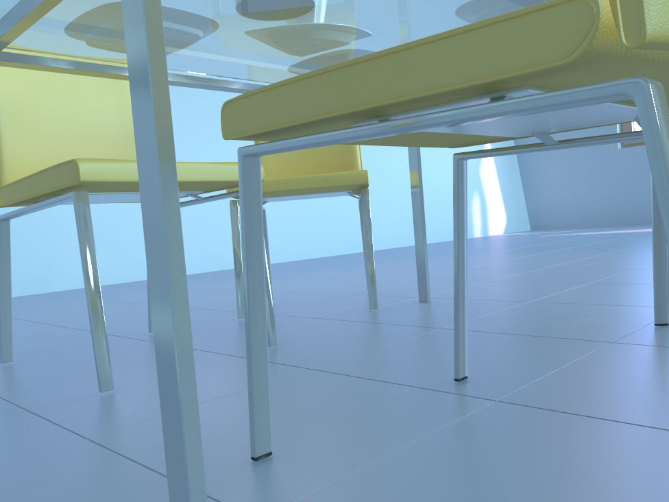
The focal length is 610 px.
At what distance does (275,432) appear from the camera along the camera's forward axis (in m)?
0.73

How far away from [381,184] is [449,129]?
4.26 meters

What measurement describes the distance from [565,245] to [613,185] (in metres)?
2.53

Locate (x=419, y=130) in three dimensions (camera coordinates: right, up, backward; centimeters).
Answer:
(6, 9, -47)

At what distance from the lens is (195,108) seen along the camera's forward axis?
12.3 ft

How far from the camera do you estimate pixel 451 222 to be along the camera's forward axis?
5.44 metres

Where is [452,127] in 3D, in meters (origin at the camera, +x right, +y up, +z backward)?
(0.12, 0.12, -0.61)

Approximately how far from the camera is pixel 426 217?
17.1 feet

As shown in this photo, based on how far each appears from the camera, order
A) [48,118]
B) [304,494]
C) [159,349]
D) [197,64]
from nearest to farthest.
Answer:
[159,349]
[304,494]
[197,64]
[48,118]

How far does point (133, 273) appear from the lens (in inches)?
136

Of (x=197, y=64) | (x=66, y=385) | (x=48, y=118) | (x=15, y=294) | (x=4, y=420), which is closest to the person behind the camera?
(x=4, y=420)

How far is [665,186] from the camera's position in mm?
333

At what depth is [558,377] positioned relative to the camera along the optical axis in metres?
0.87

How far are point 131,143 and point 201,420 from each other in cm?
85

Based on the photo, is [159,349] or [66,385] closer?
[159,349]

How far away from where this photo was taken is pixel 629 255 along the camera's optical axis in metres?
2.66

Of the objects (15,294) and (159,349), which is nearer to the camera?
(159,349)

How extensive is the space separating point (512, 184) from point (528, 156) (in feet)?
1.13

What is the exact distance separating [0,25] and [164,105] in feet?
2.00

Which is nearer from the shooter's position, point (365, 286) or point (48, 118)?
point (48, 118)

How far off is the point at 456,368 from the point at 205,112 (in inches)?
128

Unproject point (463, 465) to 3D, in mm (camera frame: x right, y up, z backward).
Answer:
(126, -209, -594)

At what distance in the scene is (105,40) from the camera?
1011mm
